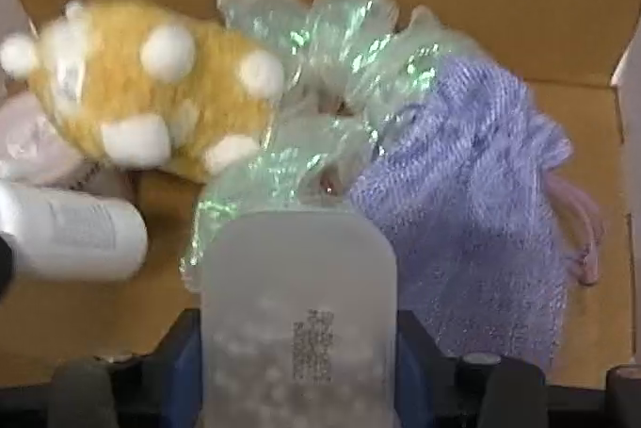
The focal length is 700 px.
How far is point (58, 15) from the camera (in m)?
0.36
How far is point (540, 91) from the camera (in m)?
0.31
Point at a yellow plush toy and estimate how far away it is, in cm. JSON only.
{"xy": [148, 85], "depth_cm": 21.5}
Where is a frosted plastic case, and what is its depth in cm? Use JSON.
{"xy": [296, 349], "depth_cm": 12.9}
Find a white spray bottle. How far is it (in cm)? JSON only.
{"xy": [16, 222], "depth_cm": 17.4}
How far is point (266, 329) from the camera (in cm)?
12.9
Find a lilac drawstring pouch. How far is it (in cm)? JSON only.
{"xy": [472, 207], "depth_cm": 22.9}
